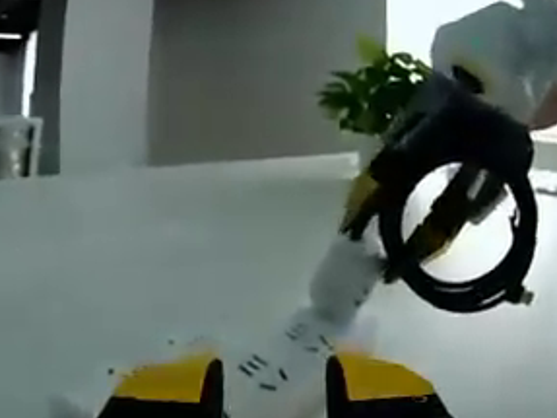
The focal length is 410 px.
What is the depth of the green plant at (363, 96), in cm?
108.5
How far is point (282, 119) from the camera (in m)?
2.90
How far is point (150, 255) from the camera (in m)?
0.43
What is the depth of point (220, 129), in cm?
327.2
